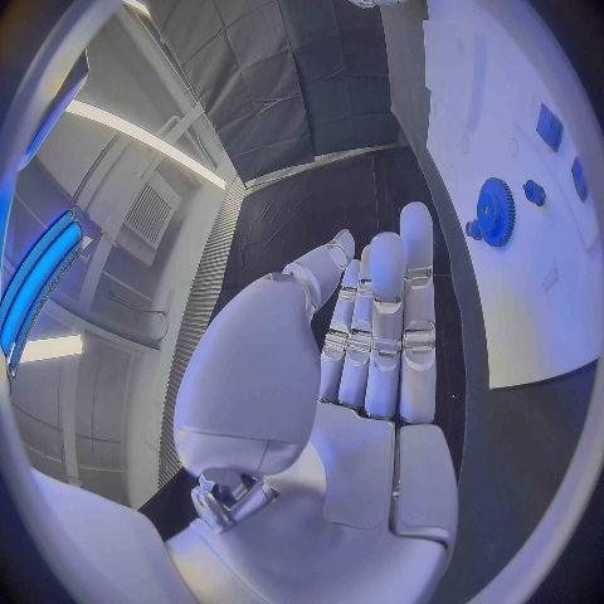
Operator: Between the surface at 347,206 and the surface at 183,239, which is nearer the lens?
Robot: The surface at 347,206.
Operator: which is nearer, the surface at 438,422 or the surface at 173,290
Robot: The surface at 438,422.
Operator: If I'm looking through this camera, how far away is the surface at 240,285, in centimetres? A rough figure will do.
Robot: 102cm.
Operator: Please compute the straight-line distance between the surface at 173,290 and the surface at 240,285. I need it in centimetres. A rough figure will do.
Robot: 94cm.
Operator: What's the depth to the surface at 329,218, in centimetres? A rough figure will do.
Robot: 91cm.
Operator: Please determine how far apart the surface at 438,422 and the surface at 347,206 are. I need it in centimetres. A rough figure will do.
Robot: 92cm.
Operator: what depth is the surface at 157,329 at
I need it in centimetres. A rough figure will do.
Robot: 126cm.
